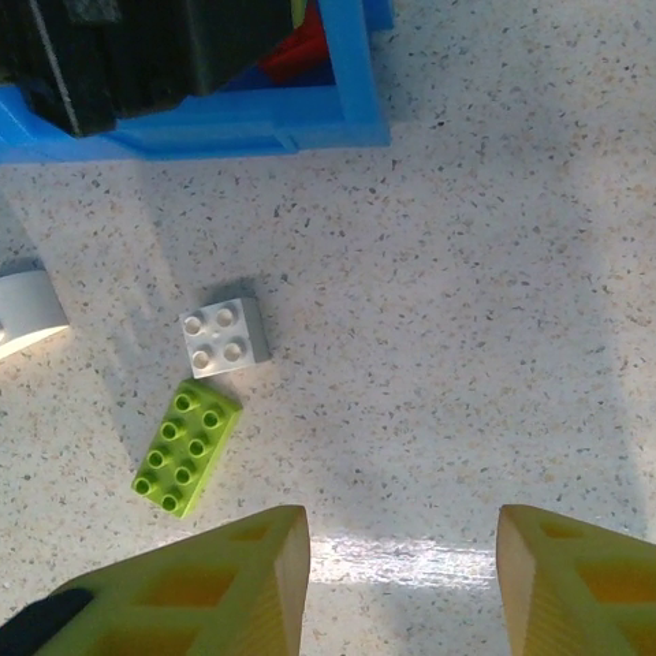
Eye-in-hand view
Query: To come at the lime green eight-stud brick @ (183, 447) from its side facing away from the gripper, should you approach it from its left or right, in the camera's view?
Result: left
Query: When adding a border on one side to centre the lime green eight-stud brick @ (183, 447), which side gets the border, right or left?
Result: left
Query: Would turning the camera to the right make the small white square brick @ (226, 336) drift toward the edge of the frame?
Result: yes
